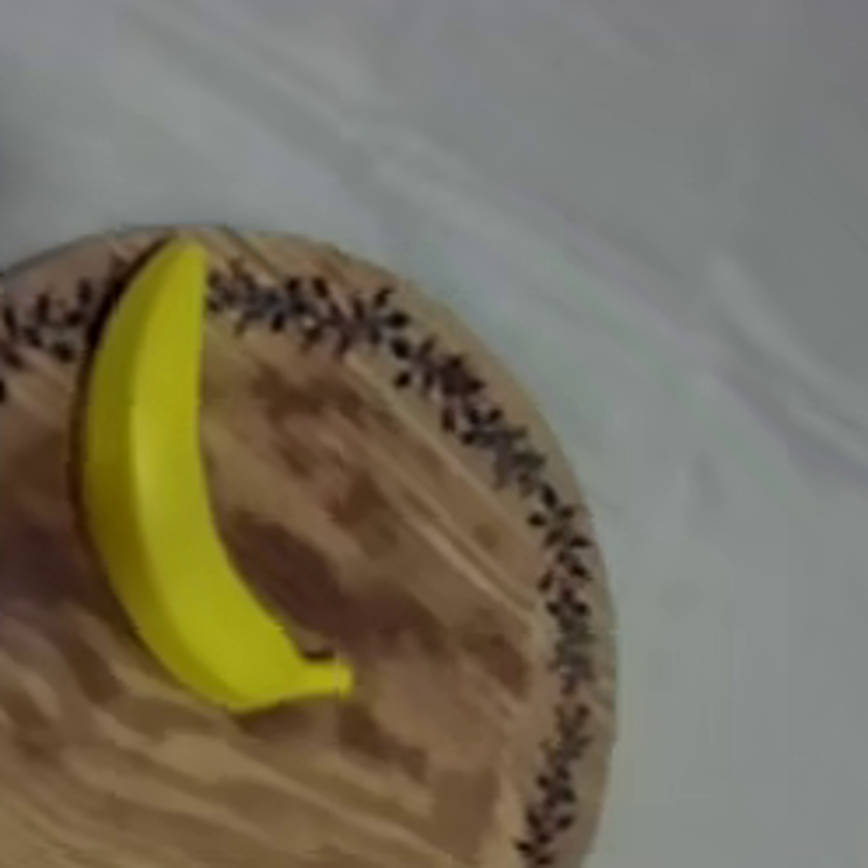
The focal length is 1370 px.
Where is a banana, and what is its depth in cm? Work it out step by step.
Pixel: (211, 631)
Endpoints: (115, 305), (257, 708)
Apparent size = sqrt((257 - 115)^2 + (708 - 305)^2) = 427 px
True size: about 12.1 cm
Distance from the camera = focal length * true size / apparent size = 1370 * 12.1 / 427 = 38.8 cm
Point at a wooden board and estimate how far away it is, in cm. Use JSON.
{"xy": [47, 841], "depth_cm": 38.2}
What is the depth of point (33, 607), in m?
0.38
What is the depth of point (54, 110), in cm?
36.7
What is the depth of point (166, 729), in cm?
40.1
